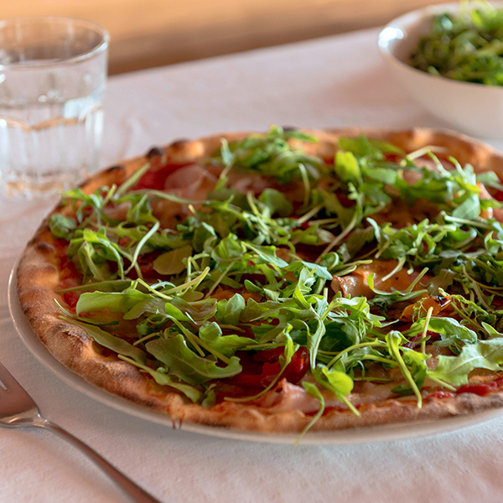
Q1. What's the camera's distance to the arugula leaf seen at (189, 361)? Give it in centimetres.
A1. around 46.3 cm

Q2. Range to the slice of ham seen at (379, 272)? Give it in centimetres.
A2. around 54.1 cm

Q3. The slice of ham seen at (379, 272) is how far from the arugula leaf seen at (189, 361)? Give it in centimetres.
A3. around 13.7 cm

